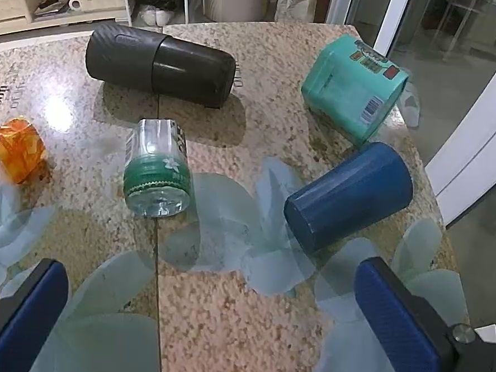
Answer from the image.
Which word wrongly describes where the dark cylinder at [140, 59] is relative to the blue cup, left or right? Right
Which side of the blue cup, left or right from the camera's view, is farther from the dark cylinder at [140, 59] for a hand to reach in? Right
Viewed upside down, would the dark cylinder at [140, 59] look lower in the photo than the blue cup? Yes
